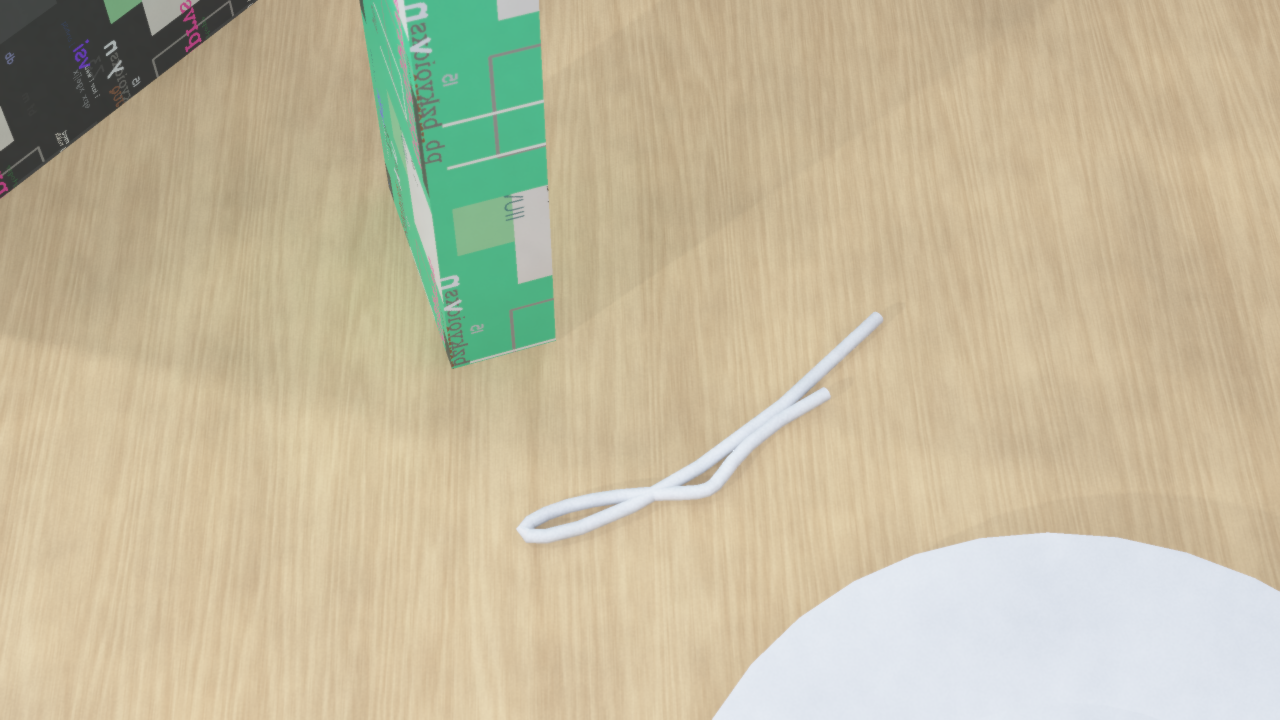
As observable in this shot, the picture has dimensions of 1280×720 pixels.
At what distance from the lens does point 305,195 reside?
0.683 m

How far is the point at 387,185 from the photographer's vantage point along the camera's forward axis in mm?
686

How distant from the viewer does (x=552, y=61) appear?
0.721 metres

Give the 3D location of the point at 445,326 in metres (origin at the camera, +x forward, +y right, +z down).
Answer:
(0.622, -0.064, -0.011)

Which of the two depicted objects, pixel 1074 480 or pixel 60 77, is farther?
pixel 60 77

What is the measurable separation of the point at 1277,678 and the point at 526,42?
0.951 ft

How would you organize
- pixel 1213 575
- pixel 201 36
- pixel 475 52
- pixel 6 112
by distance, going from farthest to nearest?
1. pixel 201 36
2. pixel 6 112
3. pixel 1213 575
4. pixel 475 52

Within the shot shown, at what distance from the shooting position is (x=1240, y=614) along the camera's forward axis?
0.576m

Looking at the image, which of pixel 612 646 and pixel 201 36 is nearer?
pixel 612 646

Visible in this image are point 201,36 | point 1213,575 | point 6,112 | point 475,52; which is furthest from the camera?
point 201,36

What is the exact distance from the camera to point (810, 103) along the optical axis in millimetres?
710

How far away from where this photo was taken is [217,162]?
692mm

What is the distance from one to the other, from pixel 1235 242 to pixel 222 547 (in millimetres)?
365

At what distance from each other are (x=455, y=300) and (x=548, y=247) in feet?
0.115

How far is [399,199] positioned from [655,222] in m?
0.091

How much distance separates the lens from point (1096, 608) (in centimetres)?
57.9

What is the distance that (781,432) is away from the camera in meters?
0.628

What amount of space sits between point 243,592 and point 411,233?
0.448 feet

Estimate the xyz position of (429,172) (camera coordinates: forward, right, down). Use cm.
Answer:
(55.6, -6.2, -5.5)

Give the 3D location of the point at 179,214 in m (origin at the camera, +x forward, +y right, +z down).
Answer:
(0.678, -0.164, -0.052)

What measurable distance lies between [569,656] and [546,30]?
0.866ft

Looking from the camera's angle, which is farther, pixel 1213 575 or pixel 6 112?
pixel 6 112

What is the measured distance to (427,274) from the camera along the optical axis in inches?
24.95
